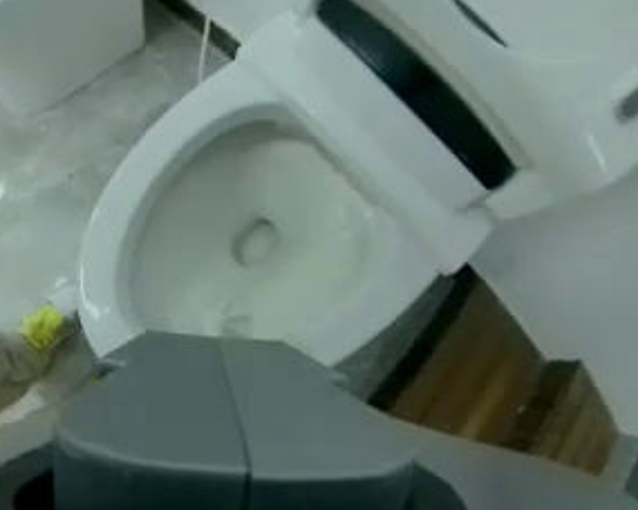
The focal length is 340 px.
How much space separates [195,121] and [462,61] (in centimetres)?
31.2

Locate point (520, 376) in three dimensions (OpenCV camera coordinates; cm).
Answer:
(54.0, 31.6, 87.0)

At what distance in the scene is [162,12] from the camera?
0.83m

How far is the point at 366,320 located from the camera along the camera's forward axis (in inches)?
16.77

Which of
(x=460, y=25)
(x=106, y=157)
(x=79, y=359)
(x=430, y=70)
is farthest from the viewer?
(x=106, y=157)

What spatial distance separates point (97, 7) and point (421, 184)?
2.553ft

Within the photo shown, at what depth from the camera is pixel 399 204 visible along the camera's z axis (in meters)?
0.43

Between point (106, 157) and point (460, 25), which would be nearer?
point (460, 25)

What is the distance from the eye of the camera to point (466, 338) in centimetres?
83.1

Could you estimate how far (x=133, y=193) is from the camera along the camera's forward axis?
353mm

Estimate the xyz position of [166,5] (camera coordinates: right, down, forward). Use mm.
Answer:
(-423, -778, 816)

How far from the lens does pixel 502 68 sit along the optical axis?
0.29 metres

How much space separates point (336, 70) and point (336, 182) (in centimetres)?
19.9

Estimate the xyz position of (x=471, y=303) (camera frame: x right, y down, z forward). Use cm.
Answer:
(37.6, 11.8, 85.1)

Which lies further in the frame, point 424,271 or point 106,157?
point 106,157

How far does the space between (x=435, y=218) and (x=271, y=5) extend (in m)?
0.58

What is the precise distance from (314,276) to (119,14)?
0.78 m

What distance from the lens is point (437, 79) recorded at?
35.2 cm

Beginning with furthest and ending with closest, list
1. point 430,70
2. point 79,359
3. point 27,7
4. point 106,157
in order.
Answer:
point 106,157 > point 79,359 > point 27,7 > point 430,70

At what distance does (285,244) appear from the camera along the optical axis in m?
0.62

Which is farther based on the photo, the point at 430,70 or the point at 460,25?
the point at 430,70

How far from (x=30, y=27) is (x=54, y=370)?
30.13 inches

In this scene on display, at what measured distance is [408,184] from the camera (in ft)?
1.40
